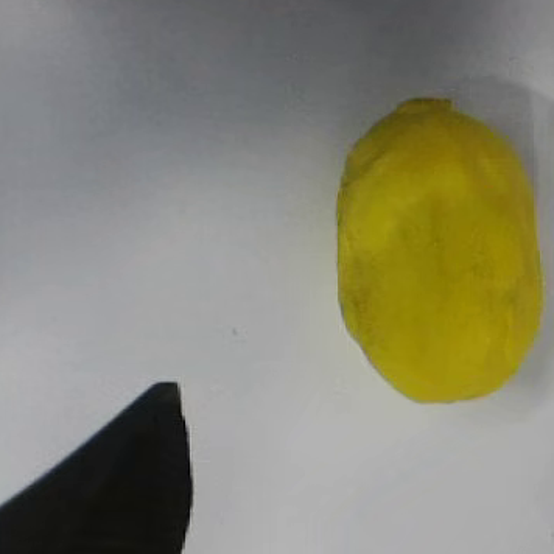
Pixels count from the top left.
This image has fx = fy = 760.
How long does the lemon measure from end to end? 7.3cm
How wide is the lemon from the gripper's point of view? 4.6cm
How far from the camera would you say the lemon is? 16.1cm
